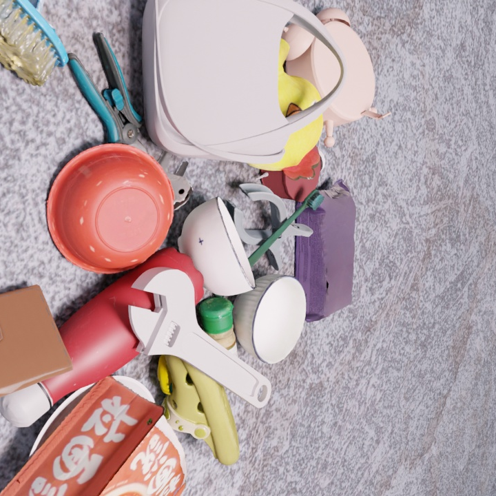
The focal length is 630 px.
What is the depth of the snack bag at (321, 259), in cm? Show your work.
Edge pixels: (329, 186), (325, 316)
Actual size ≈ 19.5 cm
Size in pixels = sqrt((329 - 325)^2 + (316 - 186)^2) = 130 px
Distance from the camera = focal length * actual size / size in pixels = 630 * 19.5 / 130 = 94.5 cm
